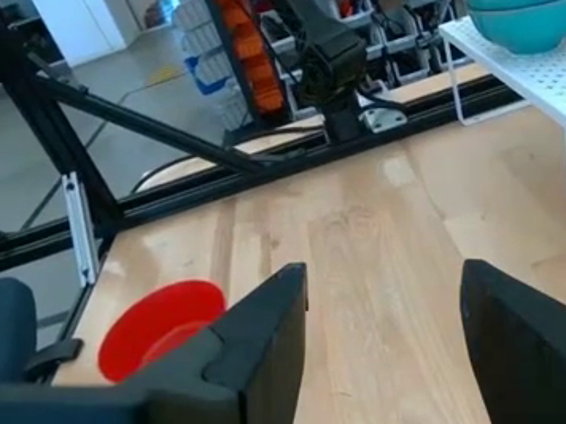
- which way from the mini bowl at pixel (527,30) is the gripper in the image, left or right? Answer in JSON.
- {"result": "left"}
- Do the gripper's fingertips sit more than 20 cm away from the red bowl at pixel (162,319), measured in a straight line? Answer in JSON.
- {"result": true}
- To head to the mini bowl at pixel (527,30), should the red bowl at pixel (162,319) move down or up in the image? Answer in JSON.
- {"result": "up"}
